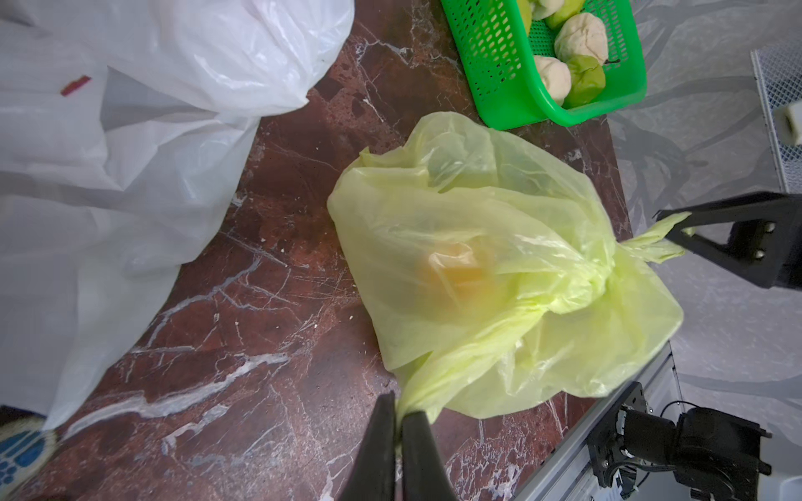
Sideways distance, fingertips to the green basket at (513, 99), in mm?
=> 128 millimetres to the right.
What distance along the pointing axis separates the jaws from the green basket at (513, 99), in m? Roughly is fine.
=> Something like 0.29 metres.
